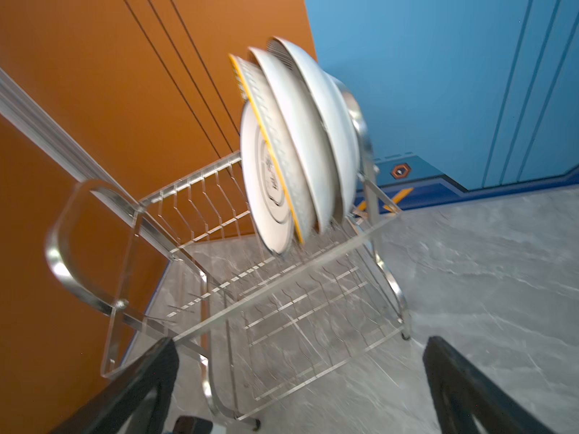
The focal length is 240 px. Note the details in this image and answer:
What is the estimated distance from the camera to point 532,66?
1.264ft

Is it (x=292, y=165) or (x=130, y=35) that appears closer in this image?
(x=292, y=165)

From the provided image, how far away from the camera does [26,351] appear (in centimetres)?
51.5

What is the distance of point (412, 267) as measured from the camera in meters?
0.521

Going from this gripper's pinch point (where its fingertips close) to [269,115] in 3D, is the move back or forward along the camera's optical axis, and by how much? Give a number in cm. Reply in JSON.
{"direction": "forward", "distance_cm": 9.4}

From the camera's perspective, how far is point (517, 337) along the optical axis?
0.388 meters

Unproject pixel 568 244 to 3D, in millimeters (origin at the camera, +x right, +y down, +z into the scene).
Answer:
(542, 50, 443)

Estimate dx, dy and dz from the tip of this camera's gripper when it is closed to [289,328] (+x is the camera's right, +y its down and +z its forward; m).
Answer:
(-0.003, 0.177, 0.440)

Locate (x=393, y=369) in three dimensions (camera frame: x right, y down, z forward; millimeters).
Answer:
(184, 249, 423)

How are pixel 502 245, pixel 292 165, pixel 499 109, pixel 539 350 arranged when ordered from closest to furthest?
pixel 292 165 → pixel 539 350 → pixel 499 109 → pixel 502 245

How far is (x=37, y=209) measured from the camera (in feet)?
1.832

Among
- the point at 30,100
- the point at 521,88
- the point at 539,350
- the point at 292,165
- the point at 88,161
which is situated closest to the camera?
the point at 292,165

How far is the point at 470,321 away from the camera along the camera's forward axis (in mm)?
425

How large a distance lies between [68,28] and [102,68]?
2.54 inches

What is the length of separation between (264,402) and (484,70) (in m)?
0.683

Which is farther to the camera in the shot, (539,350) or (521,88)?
(521,88)

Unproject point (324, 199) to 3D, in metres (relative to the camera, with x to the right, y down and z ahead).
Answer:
(0.031, -0.015, 0.214)

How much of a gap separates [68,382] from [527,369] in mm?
873

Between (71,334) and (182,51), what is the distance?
2.023 feet

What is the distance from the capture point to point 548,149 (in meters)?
0.482

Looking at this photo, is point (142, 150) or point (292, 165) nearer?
point (292, 165)

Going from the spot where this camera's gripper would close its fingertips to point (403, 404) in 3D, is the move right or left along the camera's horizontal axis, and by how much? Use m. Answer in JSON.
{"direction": "right", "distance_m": 0.180}

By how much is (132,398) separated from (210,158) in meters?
0.577

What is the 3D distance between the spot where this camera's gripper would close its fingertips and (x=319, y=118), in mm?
158

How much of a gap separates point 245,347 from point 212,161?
0.409 meters

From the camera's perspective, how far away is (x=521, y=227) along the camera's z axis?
0.493 meters

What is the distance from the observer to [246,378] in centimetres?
50.2
